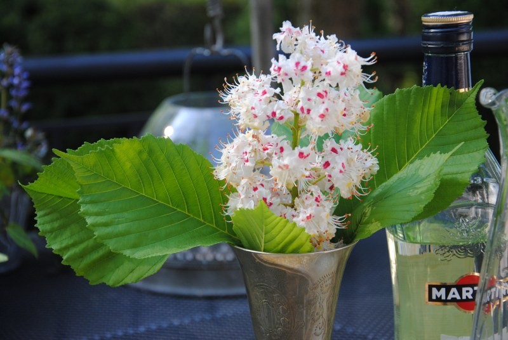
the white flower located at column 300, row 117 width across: 75 millimetres
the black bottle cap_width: 30 millimetres
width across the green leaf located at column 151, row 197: 71 millimetres
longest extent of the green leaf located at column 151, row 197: 108 millimetres
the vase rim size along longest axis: 72 millimetres
